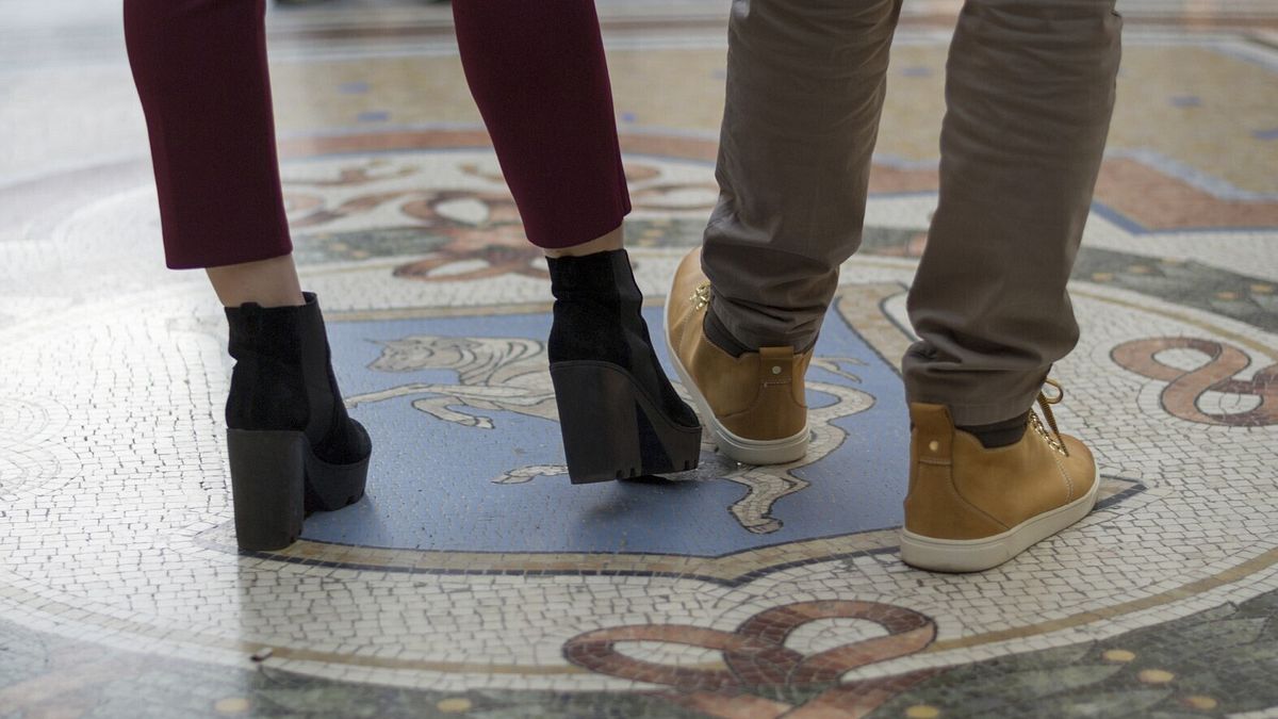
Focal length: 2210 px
I want to know how far the black ankle boot at (288, 426) is from the camera. Use a full sentence. From the lens, the black ankle boot at (288, 426) is about 2.02 meters away.
I'm trying to tell which is farther from the camera, the tan leather sneaker at (735, 383) or the point at (1039, 64). Use a full sentence. Comparing the point at (1039, 64) and the tan leather sneaker at (735, 383), the more distant object is the tan leather sneaker at (735, 383).
What's the distance from my viewpoint to the white rubber sole at (993, 544)? Use a full sentence. In this image, the depth of the white rubber sole at (993, 544) is roughly 2.00 meters.
